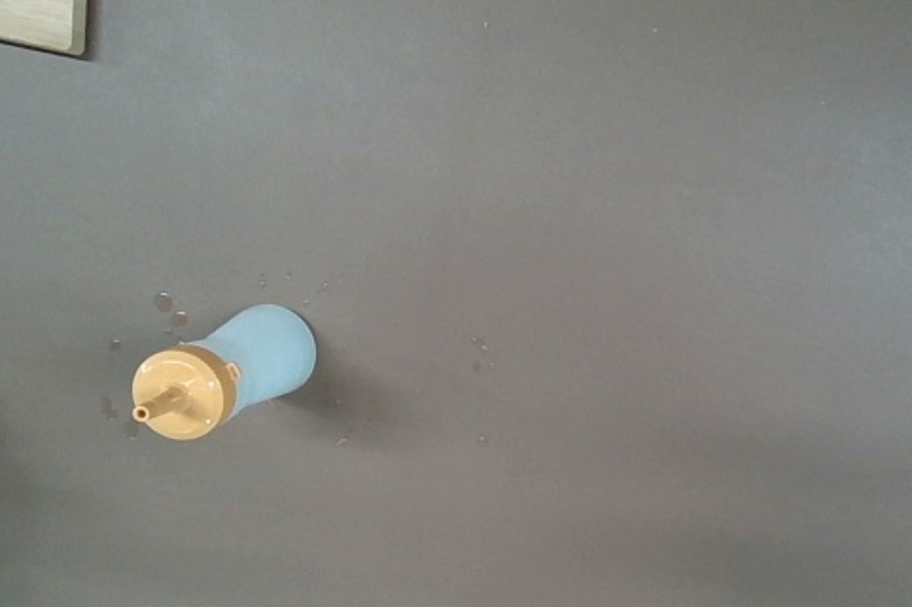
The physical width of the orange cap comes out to 2.2 in.
